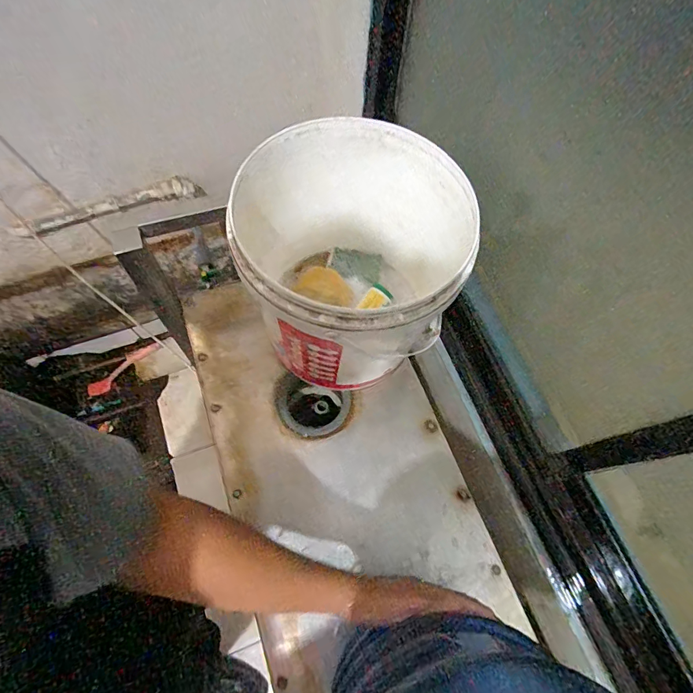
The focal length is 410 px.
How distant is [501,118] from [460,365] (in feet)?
1.609

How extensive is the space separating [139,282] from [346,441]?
848 mm

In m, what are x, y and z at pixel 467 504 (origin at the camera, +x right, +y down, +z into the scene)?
(0.197, 0.256, 0.669)

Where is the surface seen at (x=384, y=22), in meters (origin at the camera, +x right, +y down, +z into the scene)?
(0.060, -0.514, 0.653)

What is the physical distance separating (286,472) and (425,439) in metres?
0.240

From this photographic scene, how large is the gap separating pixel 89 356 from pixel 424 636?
4.564ft

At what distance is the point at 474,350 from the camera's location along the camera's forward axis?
72.9 centimetres

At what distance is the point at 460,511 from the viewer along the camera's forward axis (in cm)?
66.1

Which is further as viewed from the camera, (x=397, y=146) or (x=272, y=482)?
(x=272, y=482)

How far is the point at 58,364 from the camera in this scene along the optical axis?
1.369 m

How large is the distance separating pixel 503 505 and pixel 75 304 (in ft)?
3.841

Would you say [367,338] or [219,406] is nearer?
[367,338]

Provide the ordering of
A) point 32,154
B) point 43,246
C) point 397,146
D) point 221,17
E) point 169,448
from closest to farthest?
point 221,17, point 397,146, point 32,154, point 43,246, point 169,448

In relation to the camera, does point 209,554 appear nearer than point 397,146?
Yes

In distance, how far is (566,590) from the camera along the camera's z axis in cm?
62.9

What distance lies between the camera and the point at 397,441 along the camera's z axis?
2.312ft

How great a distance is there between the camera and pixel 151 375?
4.877 feet

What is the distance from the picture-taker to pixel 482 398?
2.397 ft

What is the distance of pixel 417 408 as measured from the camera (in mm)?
719

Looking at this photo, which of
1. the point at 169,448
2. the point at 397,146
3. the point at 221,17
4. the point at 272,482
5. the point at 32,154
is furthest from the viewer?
the point at 169,448

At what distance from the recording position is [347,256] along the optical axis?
0.773 m

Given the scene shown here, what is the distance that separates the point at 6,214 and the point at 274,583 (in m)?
0.919

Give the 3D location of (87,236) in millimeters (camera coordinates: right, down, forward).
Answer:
(-625, -265, 994)
